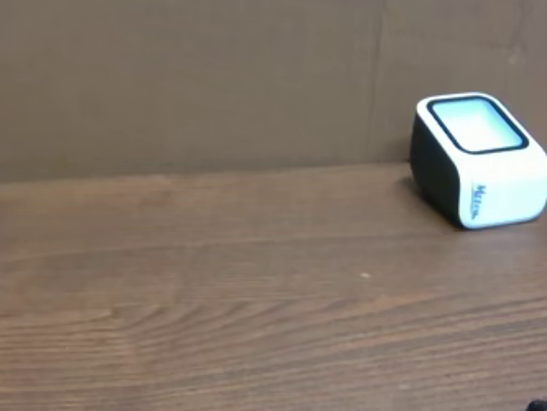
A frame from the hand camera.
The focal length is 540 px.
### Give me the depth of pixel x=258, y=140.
24.6 inches

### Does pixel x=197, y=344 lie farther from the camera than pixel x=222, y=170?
No

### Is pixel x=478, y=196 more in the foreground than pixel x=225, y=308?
No

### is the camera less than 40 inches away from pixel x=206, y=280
Yes

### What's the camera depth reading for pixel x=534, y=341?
14.3 inches

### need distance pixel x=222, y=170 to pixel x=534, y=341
14.9 inches

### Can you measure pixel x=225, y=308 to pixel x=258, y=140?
10.9 inches

